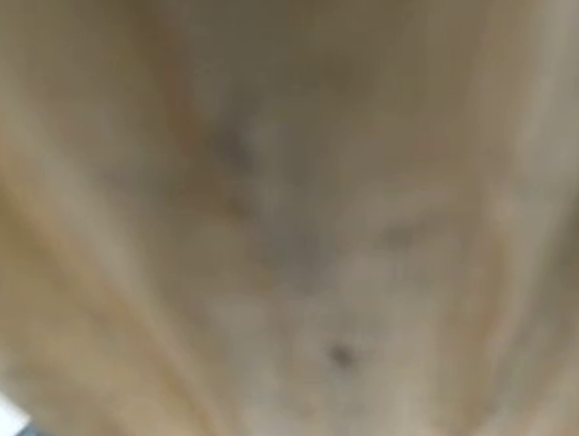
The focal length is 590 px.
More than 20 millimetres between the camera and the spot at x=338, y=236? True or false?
true
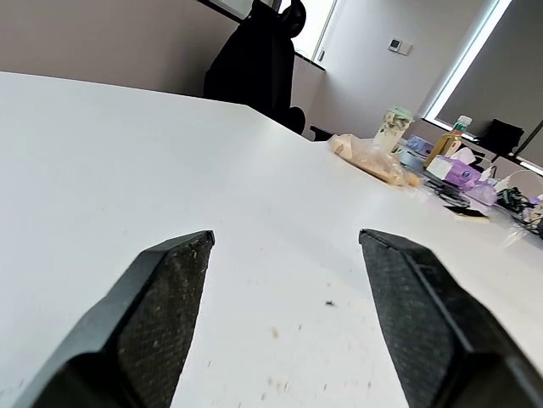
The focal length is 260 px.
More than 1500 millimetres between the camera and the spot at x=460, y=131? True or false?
false
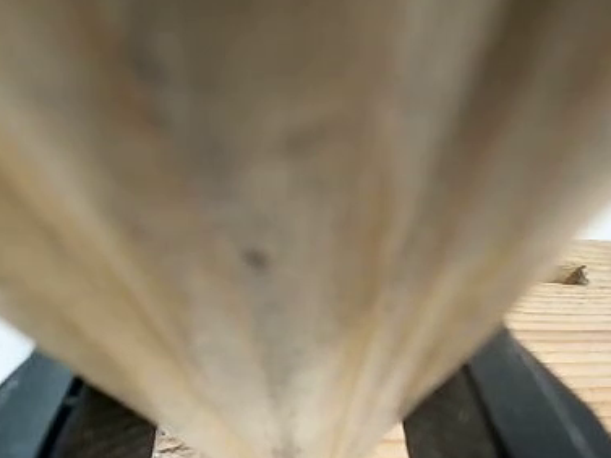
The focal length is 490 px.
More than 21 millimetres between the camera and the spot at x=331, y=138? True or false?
true
